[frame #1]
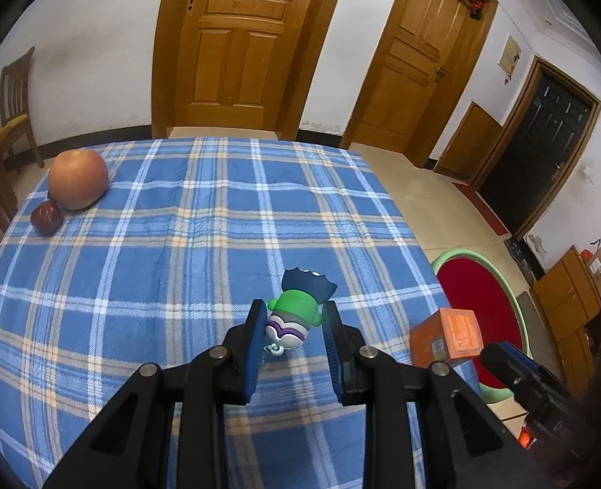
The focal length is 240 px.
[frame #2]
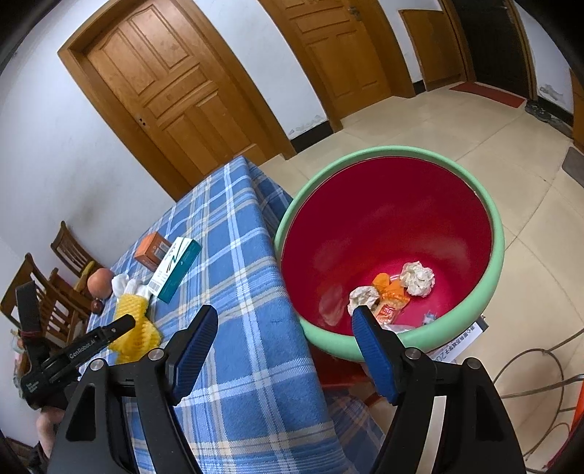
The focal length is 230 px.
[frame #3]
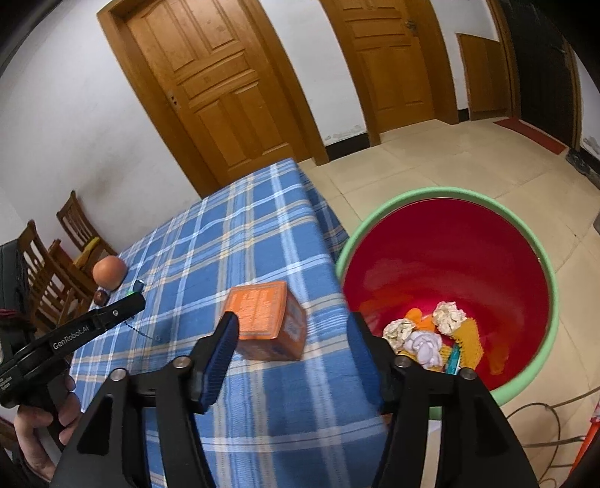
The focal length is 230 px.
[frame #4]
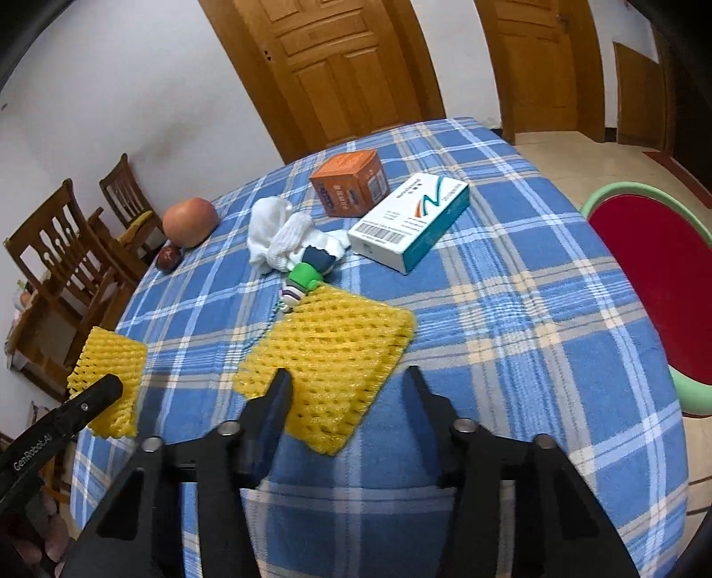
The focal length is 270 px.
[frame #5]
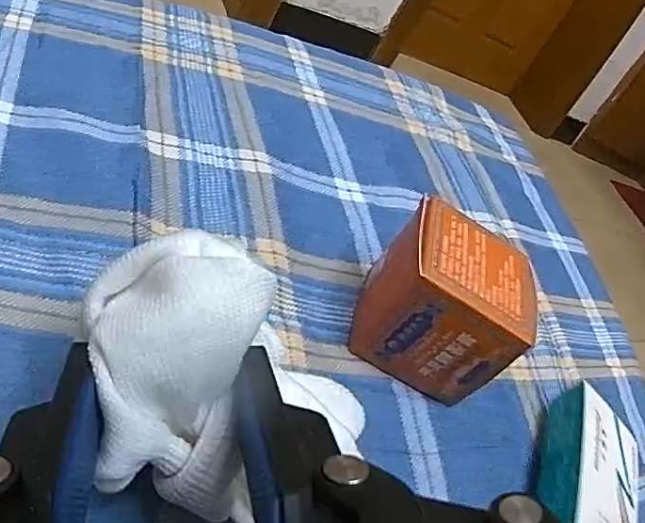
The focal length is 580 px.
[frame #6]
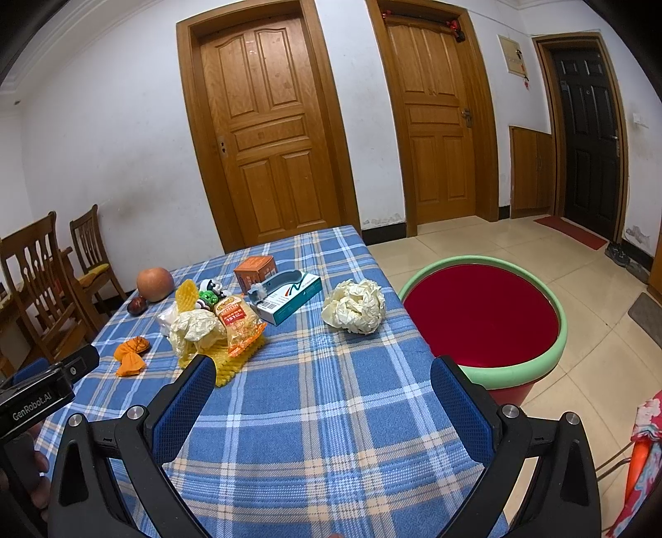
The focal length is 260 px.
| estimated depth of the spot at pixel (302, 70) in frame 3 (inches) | 44.1 |
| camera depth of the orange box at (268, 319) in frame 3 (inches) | 5.5 |
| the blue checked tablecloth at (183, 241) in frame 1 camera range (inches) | 7.7 |
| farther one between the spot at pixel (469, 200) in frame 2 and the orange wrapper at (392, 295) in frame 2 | orange wrapper at (392, 295) in frame 2 |
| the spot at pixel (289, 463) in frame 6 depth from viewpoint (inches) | 5.9 |
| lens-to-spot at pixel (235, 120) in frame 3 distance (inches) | 58.0 |
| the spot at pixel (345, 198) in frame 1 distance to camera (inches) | 11.7 |
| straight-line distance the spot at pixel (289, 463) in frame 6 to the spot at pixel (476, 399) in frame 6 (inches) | 5.7 |
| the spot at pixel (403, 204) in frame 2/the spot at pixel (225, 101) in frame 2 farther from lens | spot at pixel (225, 101) in frame 2 |
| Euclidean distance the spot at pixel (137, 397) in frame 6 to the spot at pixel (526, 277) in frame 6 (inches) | 21.4 |
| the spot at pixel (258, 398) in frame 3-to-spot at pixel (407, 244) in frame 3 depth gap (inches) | 5.3 |
